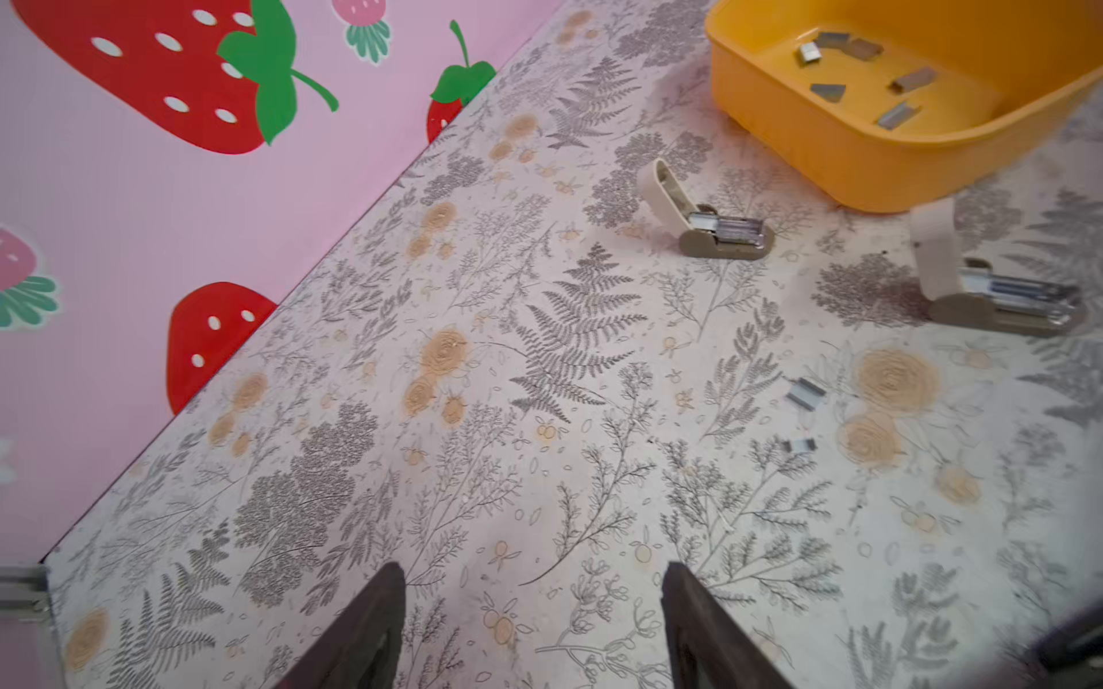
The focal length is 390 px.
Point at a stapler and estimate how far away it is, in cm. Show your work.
Position in the image: (718, 235)
Edge pixels: (637, 184), (757, 258)
Size in pixels = √((757 − 637)² + (258 − 184)²) = 141 px
True size ≈ 10.5 cm
Depth = focal length × true size ÷ size in pixels = 390 × 10.5 ÷ 141 = 29.0 cm
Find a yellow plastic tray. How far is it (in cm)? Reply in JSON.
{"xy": [986, 32], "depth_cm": 28.2}
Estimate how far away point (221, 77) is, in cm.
36.8
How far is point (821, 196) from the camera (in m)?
0.30
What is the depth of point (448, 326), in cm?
35.6
